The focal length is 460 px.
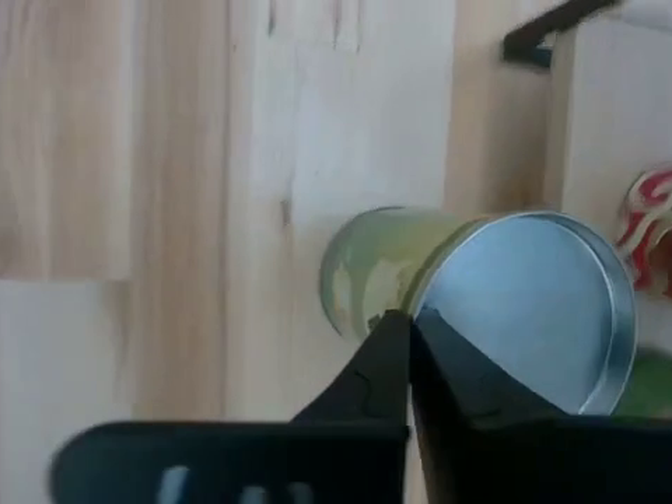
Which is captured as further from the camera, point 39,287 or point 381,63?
point 381,63

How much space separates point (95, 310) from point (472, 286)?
13.7 centimetres

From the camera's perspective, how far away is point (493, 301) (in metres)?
0.121

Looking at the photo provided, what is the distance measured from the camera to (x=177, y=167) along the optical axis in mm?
175

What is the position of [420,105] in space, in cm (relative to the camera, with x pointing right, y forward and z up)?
(3.7, 19.6, 6.3)

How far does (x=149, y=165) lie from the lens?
0.172 metres

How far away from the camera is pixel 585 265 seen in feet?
0.417

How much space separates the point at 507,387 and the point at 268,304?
0.437 ft

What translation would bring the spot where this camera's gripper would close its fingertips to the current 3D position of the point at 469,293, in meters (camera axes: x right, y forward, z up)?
(0.019, 0.010, 0.009)

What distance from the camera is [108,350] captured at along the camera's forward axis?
0.175m

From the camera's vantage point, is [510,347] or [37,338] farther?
[37,338]

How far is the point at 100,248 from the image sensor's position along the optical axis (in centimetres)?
17.1

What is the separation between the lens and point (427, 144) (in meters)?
0.199

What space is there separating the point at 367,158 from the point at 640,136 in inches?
4.26

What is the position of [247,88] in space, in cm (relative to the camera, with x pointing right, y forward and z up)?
(-3.4, 17.8, 6.3)

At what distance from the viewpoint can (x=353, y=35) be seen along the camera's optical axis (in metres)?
0.186

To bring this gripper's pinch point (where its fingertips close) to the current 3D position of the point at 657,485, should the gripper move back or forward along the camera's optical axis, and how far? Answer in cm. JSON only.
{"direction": "back", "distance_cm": 7.4}

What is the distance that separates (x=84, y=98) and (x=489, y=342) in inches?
6.24

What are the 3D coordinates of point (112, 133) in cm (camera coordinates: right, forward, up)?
(-8.0, 16.8, 4.3)

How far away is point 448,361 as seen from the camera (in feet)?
0.245

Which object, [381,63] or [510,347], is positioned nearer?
[510,347]

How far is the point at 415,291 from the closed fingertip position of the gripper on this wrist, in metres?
0.010

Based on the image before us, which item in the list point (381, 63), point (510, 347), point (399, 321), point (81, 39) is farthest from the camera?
point (381, 63)

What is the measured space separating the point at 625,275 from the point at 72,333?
18.7 cm

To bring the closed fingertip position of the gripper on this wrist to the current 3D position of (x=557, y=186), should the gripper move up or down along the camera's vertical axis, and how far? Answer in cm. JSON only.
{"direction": "up", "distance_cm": 4.5}

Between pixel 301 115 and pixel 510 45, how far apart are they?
0.103m

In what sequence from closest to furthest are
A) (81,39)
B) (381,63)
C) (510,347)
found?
(510,347) < (81,39) < (381,63)
